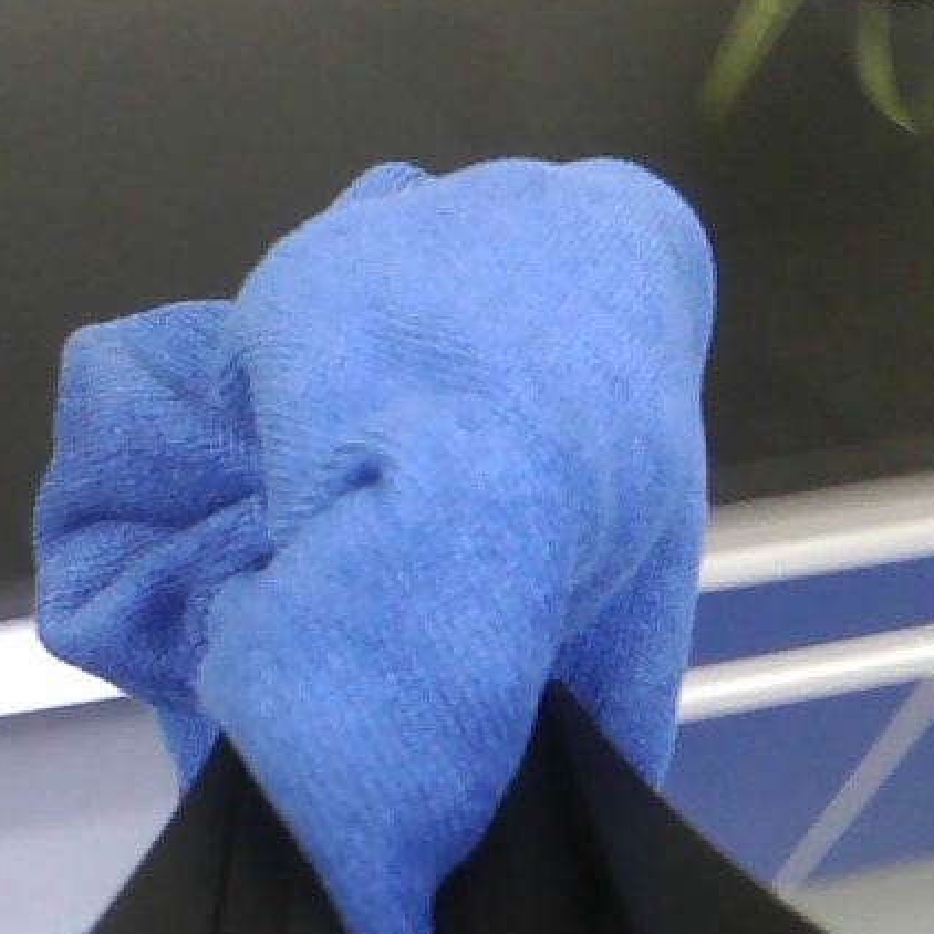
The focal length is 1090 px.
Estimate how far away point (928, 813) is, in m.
0.975
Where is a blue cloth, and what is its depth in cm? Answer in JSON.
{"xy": [364, 496], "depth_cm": 9.3}
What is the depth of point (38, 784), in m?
1.202
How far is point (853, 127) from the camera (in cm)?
61.1
